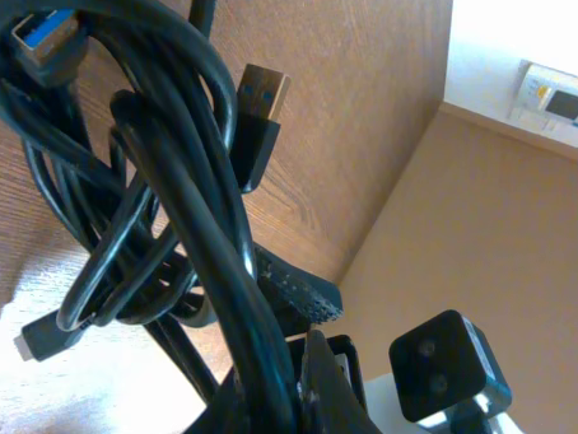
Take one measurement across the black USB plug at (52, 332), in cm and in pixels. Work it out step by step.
Physical size ~ 2.1 cm
Edges: (44, 317), (61, 350)
Apparent size = sqrt((61 - 44)**2 + (350 - 317)**2) = 37 px
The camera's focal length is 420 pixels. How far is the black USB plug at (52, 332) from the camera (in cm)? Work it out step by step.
Distance from the camera = focal length * physical size / apparent size = 420 * 2.1 / 37 = 23.8 cm
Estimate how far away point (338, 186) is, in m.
0.582
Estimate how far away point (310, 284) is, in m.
0.216
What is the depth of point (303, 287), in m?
0.212
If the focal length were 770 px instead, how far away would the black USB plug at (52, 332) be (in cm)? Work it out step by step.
Distance from the camera = focal length * physical size / apparent size = 770 * 2.1 / 37 = 43.7 cm
